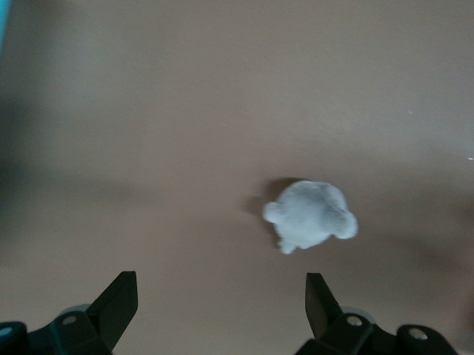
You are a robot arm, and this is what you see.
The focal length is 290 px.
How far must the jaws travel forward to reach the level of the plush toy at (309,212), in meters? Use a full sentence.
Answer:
Along the gripper's pointing direction, the plush toy at (309,212) lies ahead of the fingertips by 0.173 meters.
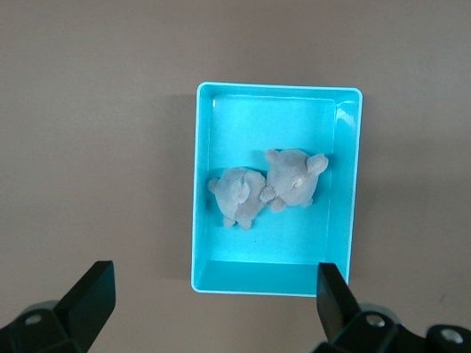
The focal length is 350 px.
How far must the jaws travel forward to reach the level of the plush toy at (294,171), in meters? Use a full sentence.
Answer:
Along the gripper's pointing direction, the plush toy at (294,171) lies ahead of the fingertips by 0.379 meters.
